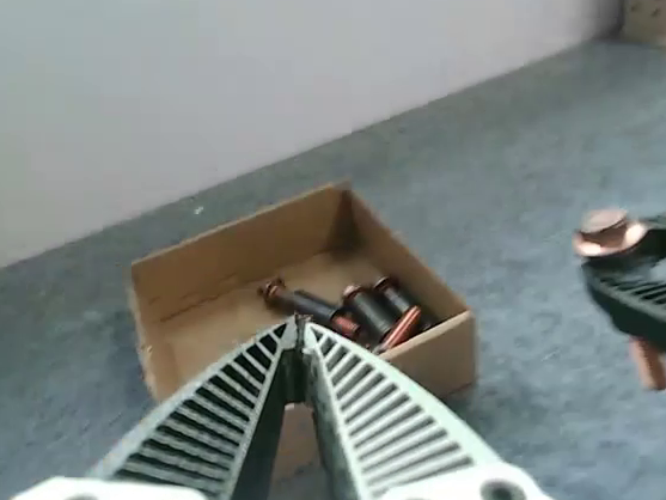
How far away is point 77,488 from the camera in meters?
0.075

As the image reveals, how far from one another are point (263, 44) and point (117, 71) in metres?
0.117

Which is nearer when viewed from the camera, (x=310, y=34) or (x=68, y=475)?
(x=68, y=475)

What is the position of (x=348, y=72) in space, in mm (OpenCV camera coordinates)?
(14, -162, 491)

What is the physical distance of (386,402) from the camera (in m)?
0.098

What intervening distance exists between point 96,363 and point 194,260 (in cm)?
9.2

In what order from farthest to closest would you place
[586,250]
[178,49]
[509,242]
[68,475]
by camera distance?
[178,49] → [509,242] → [68,475] → [586,250]

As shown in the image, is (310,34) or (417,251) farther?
(310,34)

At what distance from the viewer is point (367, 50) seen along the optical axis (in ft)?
1.600

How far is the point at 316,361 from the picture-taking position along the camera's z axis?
0.375 ft

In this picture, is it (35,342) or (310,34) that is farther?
(310,34)

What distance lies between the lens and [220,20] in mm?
424

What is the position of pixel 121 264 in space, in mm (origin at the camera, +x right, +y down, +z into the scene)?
(-167, 12, 428)

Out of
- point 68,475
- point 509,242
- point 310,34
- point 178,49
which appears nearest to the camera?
point 68,475

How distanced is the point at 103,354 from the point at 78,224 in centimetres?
15.6

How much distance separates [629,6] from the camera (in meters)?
0.552

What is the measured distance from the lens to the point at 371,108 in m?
0.521

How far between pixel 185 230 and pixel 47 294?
11.4 centimetres

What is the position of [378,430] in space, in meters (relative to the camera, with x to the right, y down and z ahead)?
(0.008, 0.031, 0.093)

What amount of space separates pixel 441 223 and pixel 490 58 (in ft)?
0.806

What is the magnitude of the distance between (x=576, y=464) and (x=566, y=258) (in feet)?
0.457

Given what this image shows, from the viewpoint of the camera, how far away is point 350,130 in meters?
0.525

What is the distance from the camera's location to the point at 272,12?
0.437 metres
